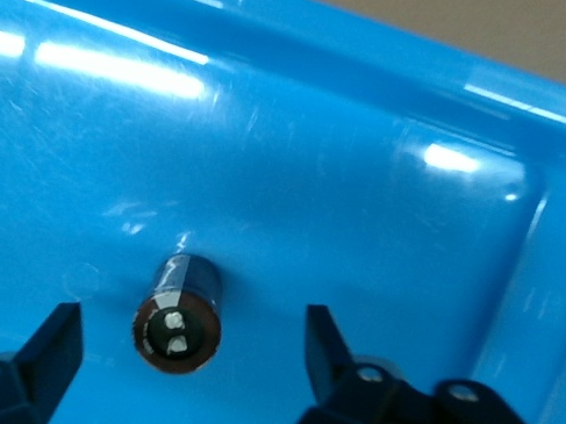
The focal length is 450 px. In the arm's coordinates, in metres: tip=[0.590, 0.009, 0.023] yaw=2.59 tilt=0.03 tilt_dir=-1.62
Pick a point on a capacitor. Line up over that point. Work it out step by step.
Capacitor: pixel (179, 315)
Spot straight below the gripper: (192, 336)
Gap right in the picture ≈ -0.003 m
Gap up in the picture ≈ 0.014 m
Picture right, in the arm's axes = (cos(yaw), sin(yaw)) = (cos(2.59), sin(2.59)) = (-0.852, 0.524)
Picture up, in the arm's axes = (-sin(yaw), cos(yaw)) = (-0.524, -0.852)
Move = gap right × picture right + gap up × picture up = -0.003 × (-0.852, 0.524) + 0.014 × (-0.524, -0.852) = (-0.005, -0.013) m
Target = tip + move = (0.590, 0.009) + (-0.005, -0.013) = (0.585, -0.004) m
Length of the move = √((-0.005)² + (-0.013)²) = 0.014 m
Already lined up (within 0.02 m)? 0.014 < 0.02, so yes
